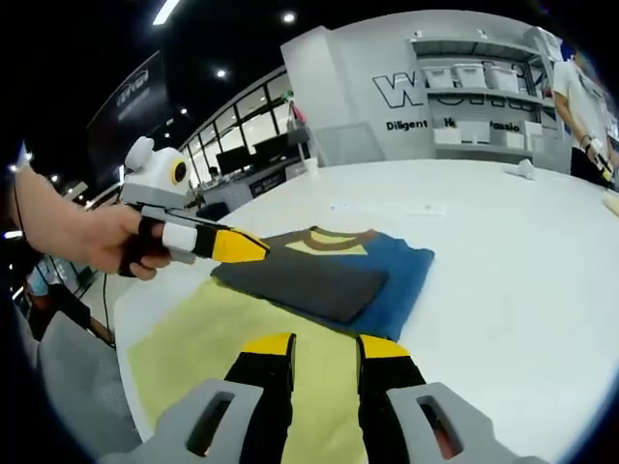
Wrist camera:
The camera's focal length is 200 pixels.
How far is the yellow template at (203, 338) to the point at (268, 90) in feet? 14.0 feet
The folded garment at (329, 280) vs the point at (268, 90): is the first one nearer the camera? yes
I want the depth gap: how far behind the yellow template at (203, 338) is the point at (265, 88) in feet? 9.3 feet
